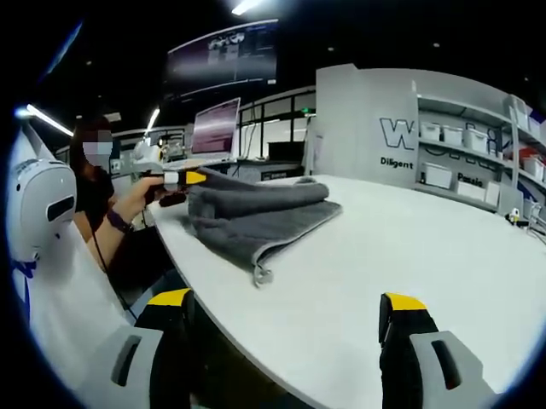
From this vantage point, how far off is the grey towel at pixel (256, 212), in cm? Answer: Approximately 40.6 centimetres.
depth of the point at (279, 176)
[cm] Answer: That's 272.8 centimetres.
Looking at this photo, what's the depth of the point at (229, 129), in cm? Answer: I'd estimate 62.9 centimetres.
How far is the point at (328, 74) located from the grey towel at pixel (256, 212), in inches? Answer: Around 132.2 inches.
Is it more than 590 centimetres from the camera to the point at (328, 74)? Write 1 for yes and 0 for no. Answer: 0
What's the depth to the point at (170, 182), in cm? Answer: Looks like 33.3 centimetres.
